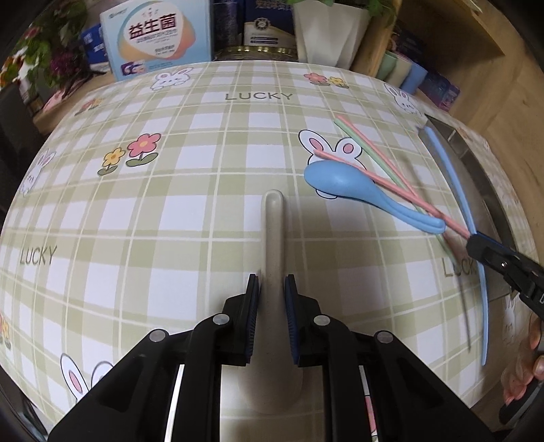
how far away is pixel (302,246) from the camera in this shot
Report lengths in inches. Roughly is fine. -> Approximately 6 in
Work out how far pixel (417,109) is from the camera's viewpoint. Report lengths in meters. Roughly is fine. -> Approximately 0.32 m
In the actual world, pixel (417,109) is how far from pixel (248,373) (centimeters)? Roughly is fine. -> Approximately 52 cm
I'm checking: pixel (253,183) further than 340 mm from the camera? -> No
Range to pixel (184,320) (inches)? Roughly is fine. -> Approximately 5 in
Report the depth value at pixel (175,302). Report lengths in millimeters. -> Approximately 121 mm
